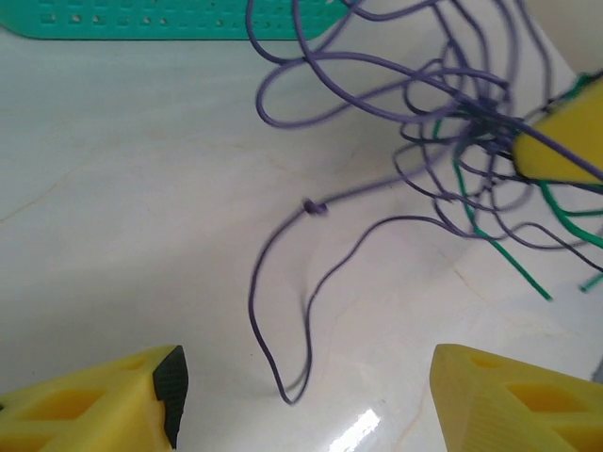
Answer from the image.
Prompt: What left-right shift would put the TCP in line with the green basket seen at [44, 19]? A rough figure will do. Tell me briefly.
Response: From here, 12 centimeters left.

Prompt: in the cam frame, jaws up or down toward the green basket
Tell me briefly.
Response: Up, toward the green basket.

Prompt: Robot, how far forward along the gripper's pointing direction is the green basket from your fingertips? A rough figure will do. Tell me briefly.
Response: 12 centimeters forward.

